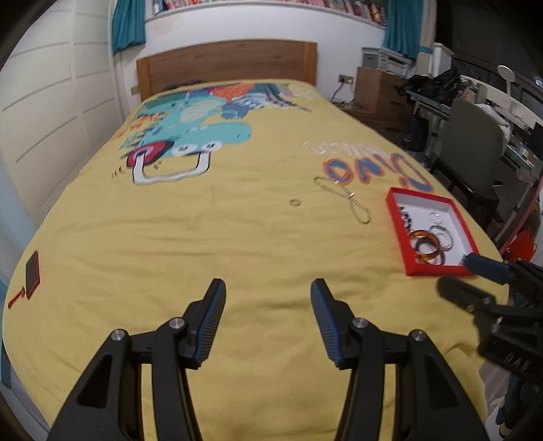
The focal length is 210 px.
point 308,57 depth value:
134.2 centimeters
which farther point 342,331 or point 94,257:
point 94,257
point 299,360 camera range:
21.2 centimeters
measured distance point 342,331 to point 197,283:
25.7 centimeters
nearer to lens (point 419,88 / point 197,283):
point 197,283
d(point 308,57, point 299,360):
202.6 centimeters
